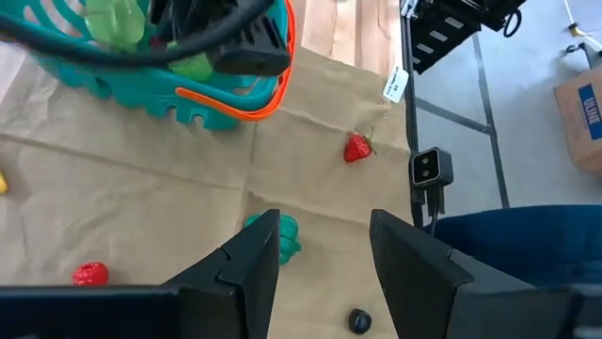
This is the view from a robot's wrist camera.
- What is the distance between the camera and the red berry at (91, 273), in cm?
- 23.3 centimeters
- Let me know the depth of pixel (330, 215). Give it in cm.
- 35.6 centimeters
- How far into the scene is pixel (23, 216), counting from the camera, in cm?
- 24.0 centimeters
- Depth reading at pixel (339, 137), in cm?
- 40.0 centimeters
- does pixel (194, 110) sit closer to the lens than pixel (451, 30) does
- yes
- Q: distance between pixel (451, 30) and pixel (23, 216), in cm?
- 81.8 centimeters
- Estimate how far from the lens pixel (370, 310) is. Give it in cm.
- 33.7 centimeters
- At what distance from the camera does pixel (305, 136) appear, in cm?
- 37.9 centimeters
